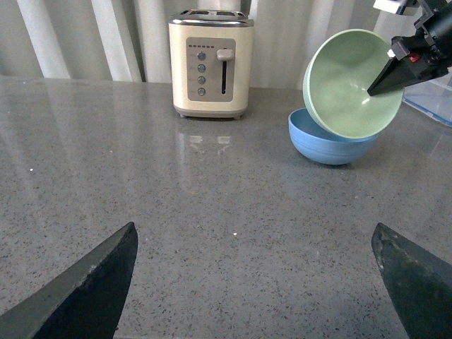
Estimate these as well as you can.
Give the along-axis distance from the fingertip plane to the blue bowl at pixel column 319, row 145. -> ~281 millimeters.
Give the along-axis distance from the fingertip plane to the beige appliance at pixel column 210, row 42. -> ~448 millimeters.
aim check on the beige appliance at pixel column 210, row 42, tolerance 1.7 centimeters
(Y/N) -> N.
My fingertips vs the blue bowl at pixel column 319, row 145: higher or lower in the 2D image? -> Lower.
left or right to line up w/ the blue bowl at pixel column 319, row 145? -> Right.
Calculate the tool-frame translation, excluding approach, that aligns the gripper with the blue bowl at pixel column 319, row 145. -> 122 millimeters to the right, 92 millimeters down.
